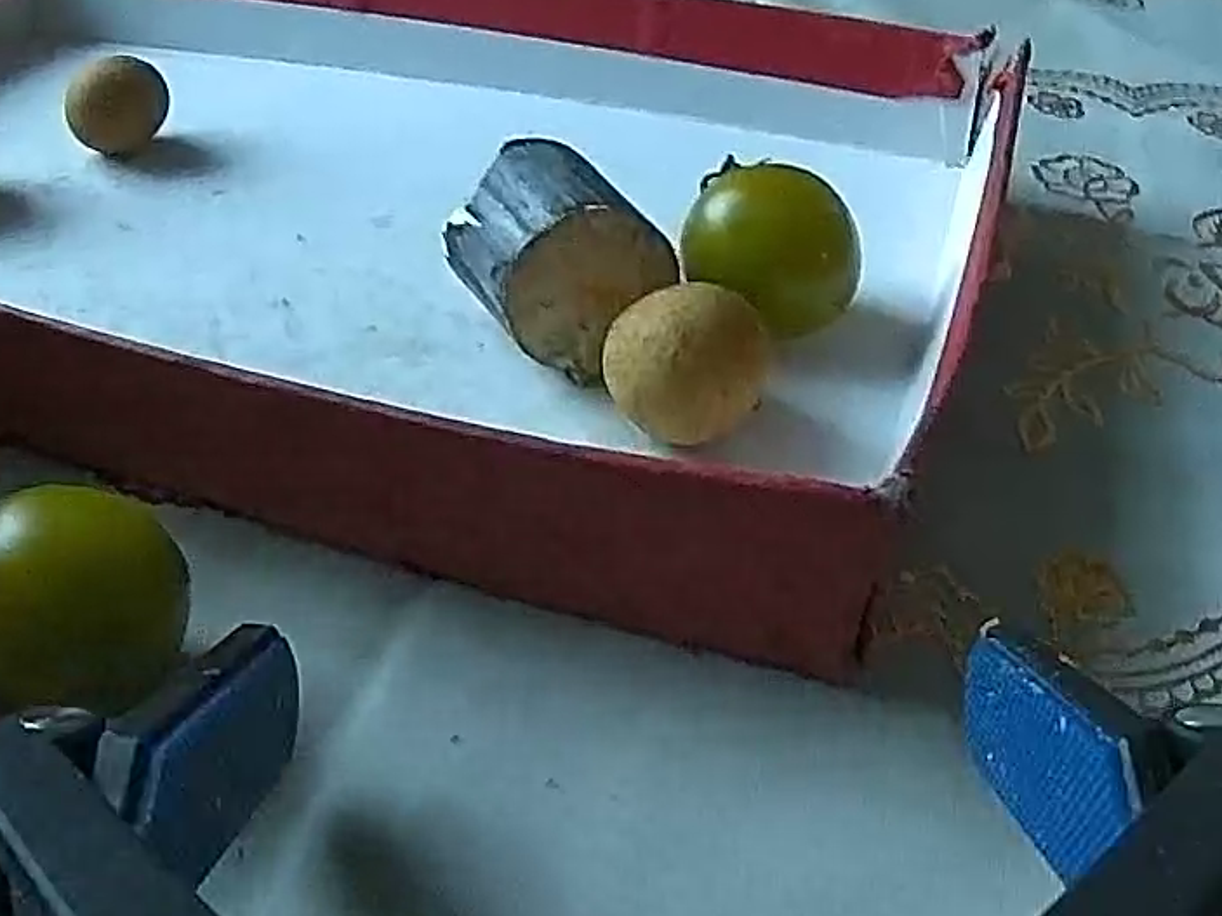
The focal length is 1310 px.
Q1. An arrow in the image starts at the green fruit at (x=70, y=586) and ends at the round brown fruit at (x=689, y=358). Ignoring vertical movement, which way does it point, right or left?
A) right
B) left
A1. A

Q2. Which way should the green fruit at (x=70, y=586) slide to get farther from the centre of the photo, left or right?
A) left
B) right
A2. A

